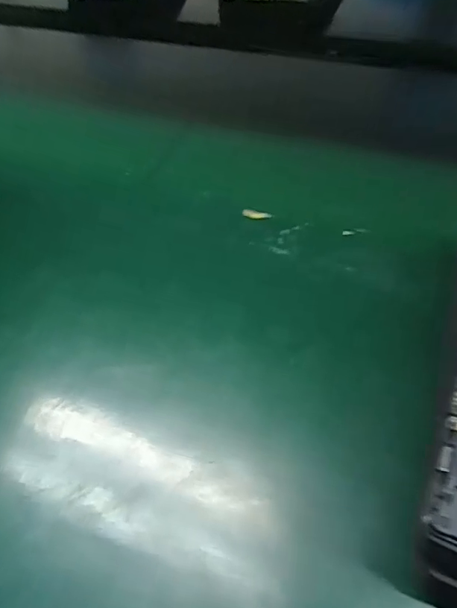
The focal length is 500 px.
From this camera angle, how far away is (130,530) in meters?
0.28

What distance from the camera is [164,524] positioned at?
0.919ft

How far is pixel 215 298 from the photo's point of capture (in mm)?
359

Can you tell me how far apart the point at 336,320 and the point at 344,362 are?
33mm

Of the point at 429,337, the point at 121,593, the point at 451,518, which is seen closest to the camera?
the point at 451,518

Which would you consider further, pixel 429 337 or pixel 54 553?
pixel 429 337

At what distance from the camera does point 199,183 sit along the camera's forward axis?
18.25 inches

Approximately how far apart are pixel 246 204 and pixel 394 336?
18.5 centimetres

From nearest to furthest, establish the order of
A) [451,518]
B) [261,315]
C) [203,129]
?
[451,518], [261,315], [203,129]

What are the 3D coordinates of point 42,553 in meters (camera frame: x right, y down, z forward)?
(-0.102, 0.137, 0.277)

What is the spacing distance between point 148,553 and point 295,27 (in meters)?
0.71

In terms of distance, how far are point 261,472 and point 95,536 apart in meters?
0.10

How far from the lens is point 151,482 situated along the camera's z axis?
296 millimetres

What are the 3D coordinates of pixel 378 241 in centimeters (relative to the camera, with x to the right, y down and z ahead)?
(12.1, -5.0, 40.0)

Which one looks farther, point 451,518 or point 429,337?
point 429,337

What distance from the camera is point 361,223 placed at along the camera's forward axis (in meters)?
0.42

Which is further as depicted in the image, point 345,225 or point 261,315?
point 345,225

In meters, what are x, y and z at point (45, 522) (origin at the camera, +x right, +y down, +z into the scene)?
(-0.105, 0.124, 0.286)

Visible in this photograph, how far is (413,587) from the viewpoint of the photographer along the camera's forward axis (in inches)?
10.03

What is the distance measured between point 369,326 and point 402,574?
0.14 m

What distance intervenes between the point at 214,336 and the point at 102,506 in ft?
0.42

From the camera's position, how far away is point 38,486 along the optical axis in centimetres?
30.0

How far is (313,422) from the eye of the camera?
30.7 cm
